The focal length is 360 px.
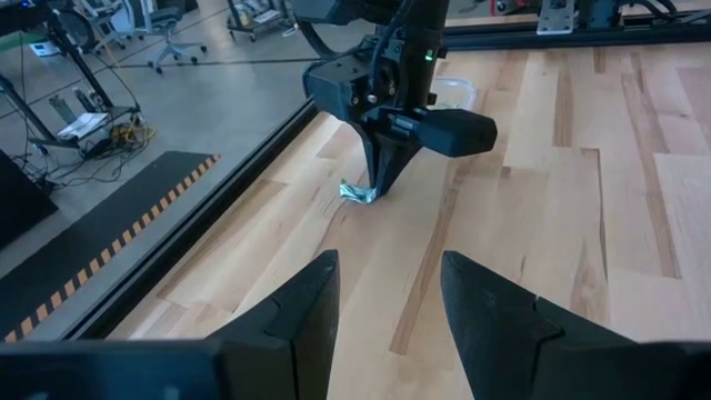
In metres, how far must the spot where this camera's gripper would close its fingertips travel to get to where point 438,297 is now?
0.174

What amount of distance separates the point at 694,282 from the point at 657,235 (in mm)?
44

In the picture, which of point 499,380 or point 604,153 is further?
point 604,153

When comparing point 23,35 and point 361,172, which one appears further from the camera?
point 23,35

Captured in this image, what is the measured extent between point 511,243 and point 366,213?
0.438ft

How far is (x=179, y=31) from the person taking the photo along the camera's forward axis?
14.424 ft

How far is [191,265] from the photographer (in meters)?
0.345

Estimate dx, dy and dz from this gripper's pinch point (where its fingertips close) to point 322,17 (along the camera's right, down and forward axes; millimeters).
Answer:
(-34, -142, 126)

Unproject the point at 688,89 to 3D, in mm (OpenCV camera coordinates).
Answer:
(375, -129, 405)

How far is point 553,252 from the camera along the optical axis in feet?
0.913

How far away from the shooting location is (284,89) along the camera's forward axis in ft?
9.444

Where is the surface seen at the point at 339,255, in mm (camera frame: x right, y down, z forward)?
(-17, 46, 319)

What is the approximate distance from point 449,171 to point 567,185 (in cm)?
10.9

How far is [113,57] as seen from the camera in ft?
12.809

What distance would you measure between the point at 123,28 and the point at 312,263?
4647 mm

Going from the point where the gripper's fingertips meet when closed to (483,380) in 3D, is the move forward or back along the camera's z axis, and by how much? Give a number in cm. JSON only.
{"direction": "back", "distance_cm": 3.1}

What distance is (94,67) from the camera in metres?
3.506

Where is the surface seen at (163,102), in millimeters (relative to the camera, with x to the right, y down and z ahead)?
(-1703, -878, 3122)

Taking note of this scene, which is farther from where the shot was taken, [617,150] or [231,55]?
[231,55]

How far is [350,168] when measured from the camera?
16.30 inches

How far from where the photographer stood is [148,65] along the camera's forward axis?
151.39 inches

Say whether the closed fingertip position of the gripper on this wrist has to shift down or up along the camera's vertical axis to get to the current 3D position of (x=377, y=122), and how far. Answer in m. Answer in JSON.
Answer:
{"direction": "up", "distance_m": 0.090}

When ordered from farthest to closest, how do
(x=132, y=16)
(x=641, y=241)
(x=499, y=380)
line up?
1. (x=132, y=16)
2. (x=641, y=241)
3. (x=499, y=380)

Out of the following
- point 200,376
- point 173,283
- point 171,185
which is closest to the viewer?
point 200,376

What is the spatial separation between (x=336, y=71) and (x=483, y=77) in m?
0.322

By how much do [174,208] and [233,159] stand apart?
452 millimetres

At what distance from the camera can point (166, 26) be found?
3.718m
